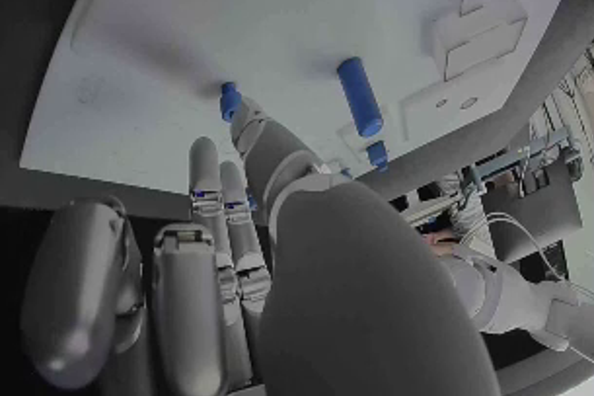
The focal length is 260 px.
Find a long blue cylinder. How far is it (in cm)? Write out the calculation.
Position in the image: (363, 106)
Edges: (347, 59), (373, 135)
Apparent size = sqrt((373 - 347)^2 + (135 - 59)^2) = 80 px
True size ≈ 4.2 cm
Depth = focal length * true size / apparent size = 260 * 4.2 / 80 = 13.7 cm
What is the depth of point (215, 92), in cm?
15.1
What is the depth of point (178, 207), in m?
0.323
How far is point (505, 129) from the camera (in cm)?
43.2
